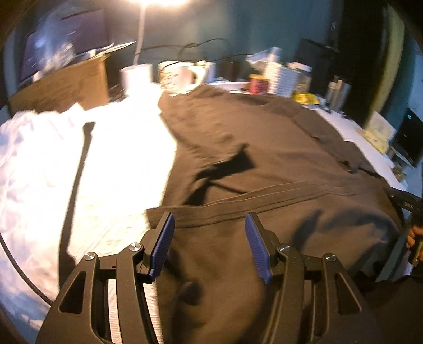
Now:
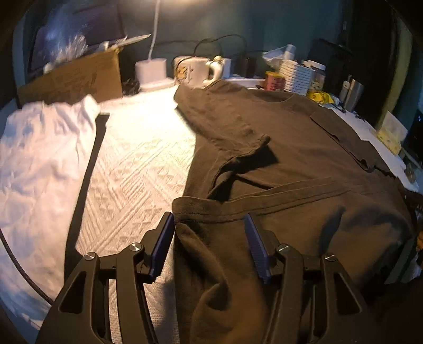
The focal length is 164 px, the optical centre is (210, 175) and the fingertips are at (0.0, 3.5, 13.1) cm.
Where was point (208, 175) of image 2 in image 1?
[184, 182]
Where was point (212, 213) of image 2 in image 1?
[187, 218]
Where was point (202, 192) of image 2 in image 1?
[177, 198]
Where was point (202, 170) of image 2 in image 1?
[179, 177]
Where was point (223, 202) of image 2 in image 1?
[197, 207]
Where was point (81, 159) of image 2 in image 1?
[70, 167]
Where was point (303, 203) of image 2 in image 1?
[277, 207]
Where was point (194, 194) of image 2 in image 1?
[170, 201]
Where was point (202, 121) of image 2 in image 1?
[182, 128]
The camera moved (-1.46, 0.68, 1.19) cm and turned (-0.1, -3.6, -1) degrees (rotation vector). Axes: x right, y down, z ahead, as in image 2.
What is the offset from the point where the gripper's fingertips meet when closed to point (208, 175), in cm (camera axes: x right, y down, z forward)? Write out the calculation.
Same point in image 1: (184, 182)
Lens distortion: small
With the camera's turn undone = (184, 182) rotated by (0.1, 3.6, 1) degrees = (194, 181)
Parallax in x = 194 − 208 = -14 px
Pixels from centre = 194 − 210 = -16 px
Depth = (focal length × move right − pixels from centre × move ahead) ÷ parallax = (164 × (-1.46) − (-16) × 1.19) ÷ (-14) = (-239.44 − (-19.04)) ÷ (-14) = -220.4 ÷ (-14) = 15.7 cm
Right of the camera = (x − centre x) × depth ÷ focal length = (208 − 210) × 15.7 ÷ 164 = -0.2 cm
Down from the camera = (y − centre y) × depth ÷ focal length = (175 − 175) × 15.7 ÷ 164 = 0.0 cm
Offset = (right, down, depth) − fingertips = (-0.2, 0.0, 15.7) − (0.0, 3.5, 13.1) = (-0.2, -3.5, 2.6) cm
Between the fingers? no
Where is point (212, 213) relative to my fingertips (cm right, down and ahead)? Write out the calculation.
Same point in image 1: (187, 218)
Lens distortion: too large to triangulate
Estimated depth ≈ 13.7 cm
Right of the camera = (x − centre x) × depth ÷ focal length = (212 − 210) × 13.7 ÷ 164 = 0.2 cm
Down from the camera = (y − centre y) × depth ÷ focal length = (213 − 175) × 13.7 ÷ 164 = 3.2 cm
Offset = (right, down, depth) − fingertips = (0.2, 3.2, 13.7) − (0.0, 3.5, 13.1) = (0.2, -0.3, 0.6) cm
Between the fingers? maybe
